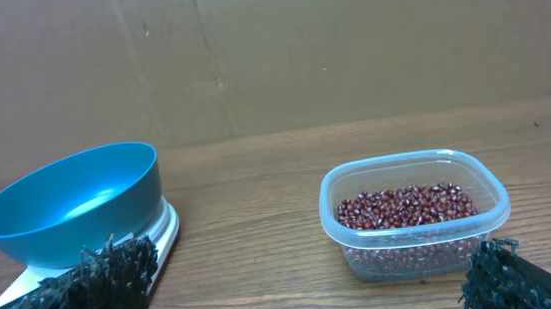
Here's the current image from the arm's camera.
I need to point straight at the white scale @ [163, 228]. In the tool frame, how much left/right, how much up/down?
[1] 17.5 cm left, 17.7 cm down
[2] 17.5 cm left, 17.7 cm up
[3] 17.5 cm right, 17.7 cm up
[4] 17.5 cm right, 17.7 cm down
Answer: 1
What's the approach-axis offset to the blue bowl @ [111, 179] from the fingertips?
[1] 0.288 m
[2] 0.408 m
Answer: 1
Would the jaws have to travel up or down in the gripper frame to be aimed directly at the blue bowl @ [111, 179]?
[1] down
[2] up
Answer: 1
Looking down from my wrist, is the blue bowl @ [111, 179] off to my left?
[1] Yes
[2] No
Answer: 1
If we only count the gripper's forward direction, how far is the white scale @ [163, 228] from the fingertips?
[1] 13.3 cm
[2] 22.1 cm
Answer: 2
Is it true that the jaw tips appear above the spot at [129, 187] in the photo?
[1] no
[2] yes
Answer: 1
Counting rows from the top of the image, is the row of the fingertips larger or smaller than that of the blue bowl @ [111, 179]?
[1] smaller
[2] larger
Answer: 2
